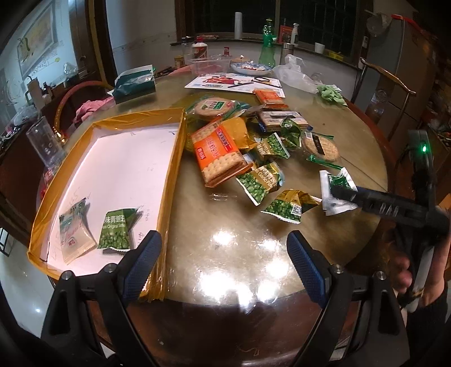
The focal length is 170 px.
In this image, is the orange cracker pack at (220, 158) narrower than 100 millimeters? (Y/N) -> Y
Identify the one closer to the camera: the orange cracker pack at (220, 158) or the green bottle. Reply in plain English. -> Closer: the orange cracker pack
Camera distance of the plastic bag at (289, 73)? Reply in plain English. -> 507 millimeters.
